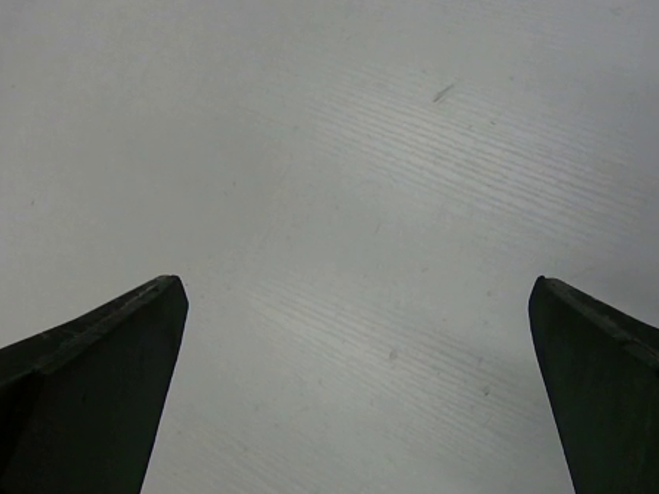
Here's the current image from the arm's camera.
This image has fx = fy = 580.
Looking at this photo, what's the depth of pixel [271, 19], in meters? -> 0.351 m
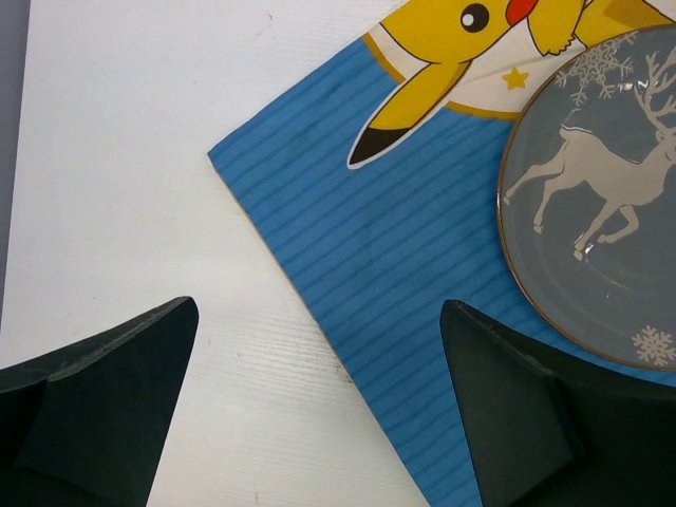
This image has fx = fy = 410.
Looking at this photo, what's the depth of pixel [570, 332], in meters? -> 0.260 m
